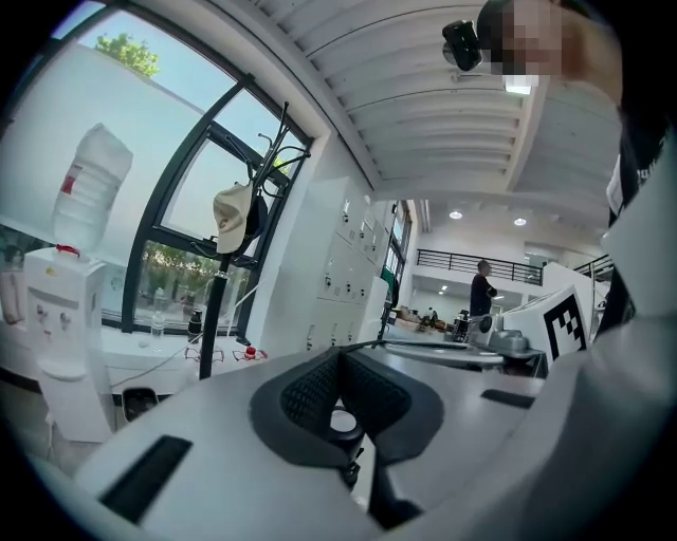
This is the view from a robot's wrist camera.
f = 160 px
* **coat rack (x, y):** 215,306
